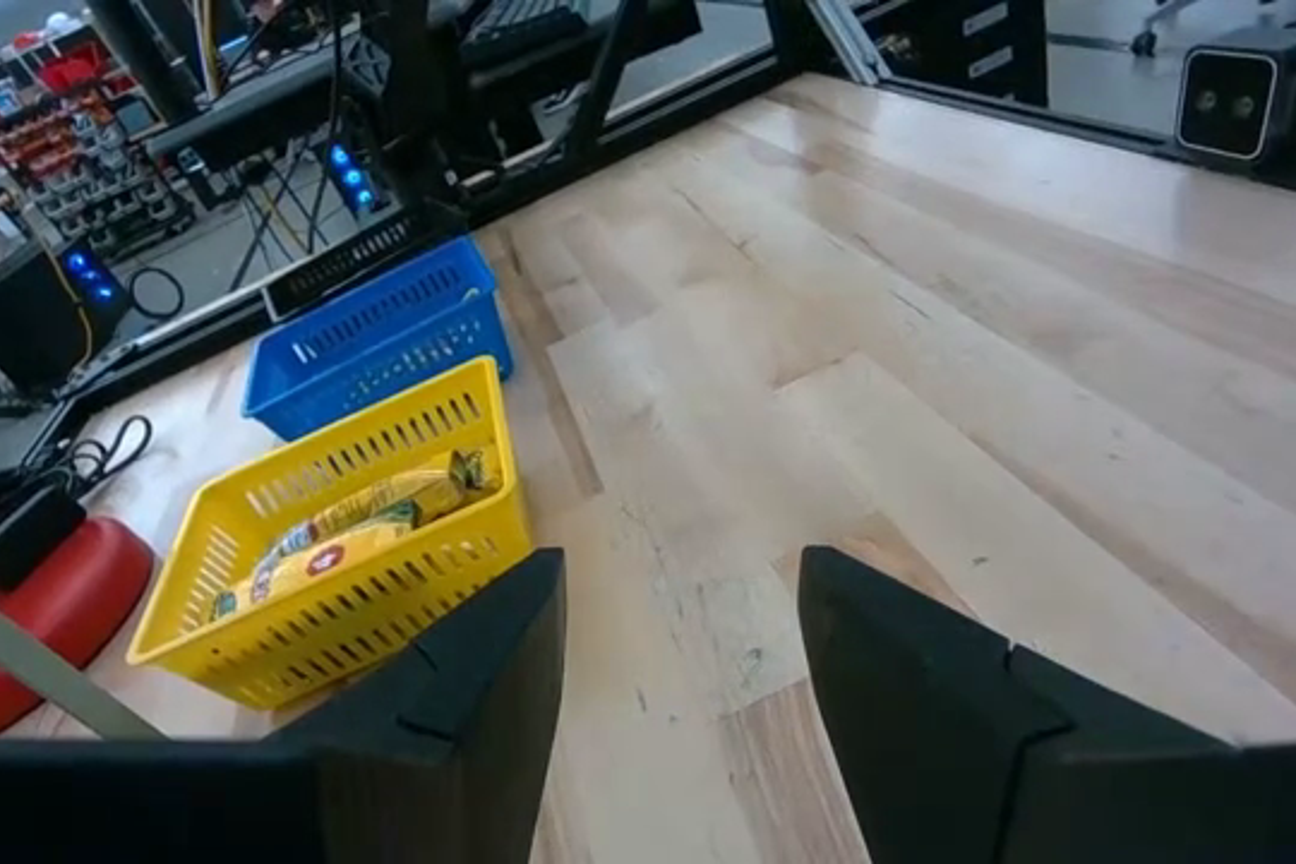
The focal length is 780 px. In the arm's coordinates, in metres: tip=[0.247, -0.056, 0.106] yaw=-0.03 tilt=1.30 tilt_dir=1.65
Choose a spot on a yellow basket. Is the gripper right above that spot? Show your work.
Yellow basket: pixel (344, 589)
Where the gripper would land: below the picture
Offset right in the picture ≈ -0.147 m
Offset up in the picture ≈ 0.115 m
Picture right, in the arm's axes = (cos(yaw), sin(yaw)) = (cos(-0.03), sin(-0.03)) = (1.000, -0.030)
Picture up, in the arm's axes = (-sin(yaw), cos(yaw)) = (0.030, 1.000)
Move = offset right * picture right + offset up * picture up = -0.147 * (1.000, -0.030) + 0.115 * (0.030, 1.000) = (-0.144, 0.119) m
Target = tip + move = (0.247, -0.056) + (-0.144, 0.119) = (0.103, 0.063) m
Length of the move = sqrt((-0.144)^2 + 0.119^2) = 0.187 m
Lined up (within 0.02 m)? 0.187 >= 0.02, so no
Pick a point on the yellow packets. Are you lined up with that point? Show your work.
Yellow packets: pixel (361, 519)
Where the gripper would land: below the picture
Offset right in the picture ≈ -0.155 m
Offset up in the picture ≈ 0.158 m
Picture right, in the arm's axes = (cos(yaw), sin(yaw)) = (cos(-0.03), sin(-0.03)) = (1.000, -0.030)
Picture up, in the arm's axes = (-sin(yaw), cos(yaw)) = (0.030, 1.000)
Move = offset right * picture right + offset up * picture up = -0.155 * (1.000, -0.030) + 0.158 * (0.030, 1.000) = (-0.150, 0.163) m
Target = tip + move = (0.247, -0.056) + (-0.150, 0.163) = (0.097, 0.107) m
Length of the move = sqrt((-0.150)^2 + 0.163^2) = 0.222 m
Lined up (within 0.02 m)? 0.222 >= 0.02, so no
